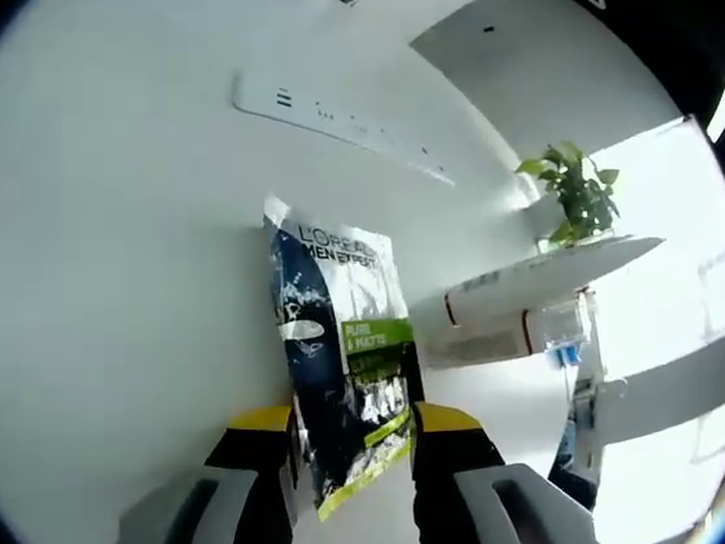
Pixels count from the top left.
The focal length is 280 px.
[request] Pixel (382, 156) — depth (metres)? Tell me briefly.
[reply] The depth of pixel (382, 156) is 0.252 metres.
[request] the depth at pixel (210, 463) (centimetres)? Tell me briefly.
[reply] Looking through the camera, pixel (210, 463) is about 5.7 centimetres away.
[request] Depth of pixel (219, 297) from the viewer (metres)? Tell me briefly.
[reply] The z-distance from the camera to pixel (219, 297) is 0.119 metres.
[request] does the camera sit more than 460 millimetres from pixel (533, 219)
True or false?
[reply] True.
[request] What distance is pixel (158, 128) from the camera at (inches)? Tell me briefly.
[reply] Pixel (158, 128) sits 4.5 inches from the camera.
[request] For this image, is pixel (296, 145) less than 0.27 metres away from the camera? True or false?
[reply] True.
